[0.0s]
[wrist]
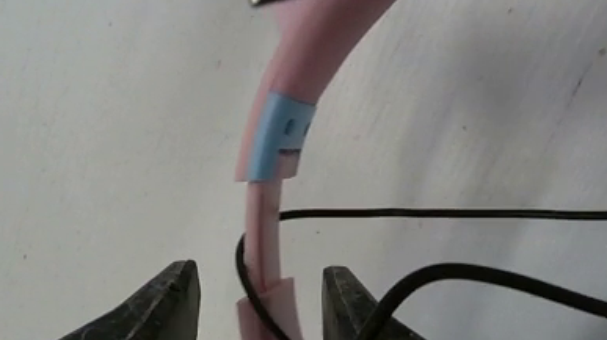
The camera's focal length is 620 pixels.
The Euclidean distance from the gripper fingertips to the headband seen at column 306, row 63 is 52 millimetres.
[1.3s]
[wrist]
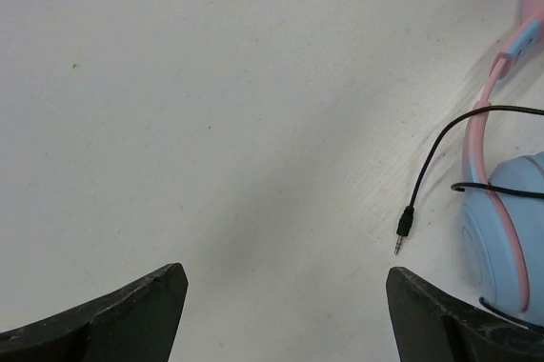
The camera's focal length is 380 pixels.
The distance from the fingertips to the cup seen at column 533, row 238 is 120 millimetres.
